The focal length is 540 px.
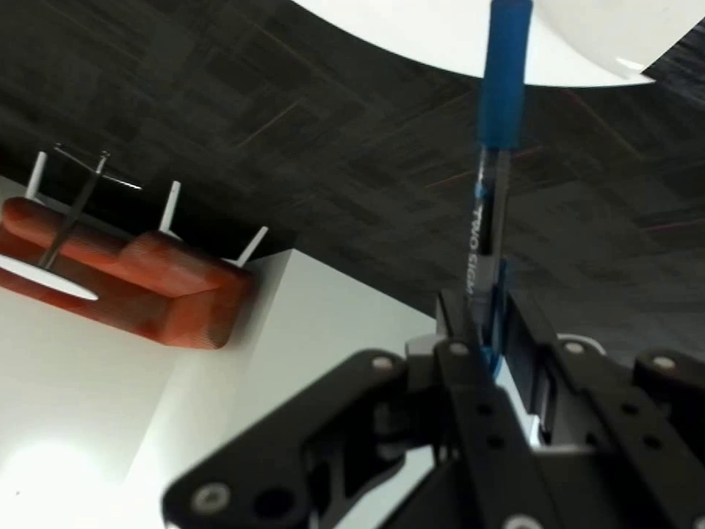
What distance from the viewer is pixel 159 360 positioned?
467.1 centimetres

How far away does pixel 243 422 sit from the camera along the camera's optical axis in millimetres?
3429

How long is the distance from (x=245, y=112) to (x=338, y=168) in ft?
1.558

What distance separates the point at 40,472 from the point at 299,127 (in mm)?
3596

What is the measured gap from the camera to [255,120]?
2.328 m

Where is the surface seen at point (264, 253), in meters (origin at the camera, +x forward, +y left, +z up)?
(4.044, 0.651, 0.079)

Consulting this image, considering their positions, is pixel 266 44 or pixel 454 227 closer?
pixel 266 44

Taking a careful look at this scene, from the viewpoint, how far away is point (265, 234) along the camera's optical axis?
11.957 feet

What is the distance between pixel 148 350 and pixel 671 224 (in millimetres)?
4014

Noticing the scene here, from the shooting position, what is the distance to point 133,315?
444.1 centimetres

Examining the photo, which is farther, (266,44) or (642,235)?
(642,235)

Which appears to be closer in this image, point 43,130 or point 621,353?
point 43,130

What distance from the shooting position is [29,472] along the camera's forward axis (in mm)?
4182

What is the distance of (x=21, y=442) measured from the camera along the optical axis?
13.657 feet

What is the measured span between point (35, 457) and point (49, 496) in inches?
12.78

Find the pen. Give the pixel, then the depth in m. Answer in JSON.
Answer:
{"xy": [499, 109], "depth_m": 0.146}

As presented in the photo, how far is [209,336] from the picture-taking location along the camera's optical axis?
377.3 centimetres

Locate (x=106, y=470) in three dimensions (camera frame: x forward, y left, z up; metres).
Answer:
(4.434, 1.962, -1.649)
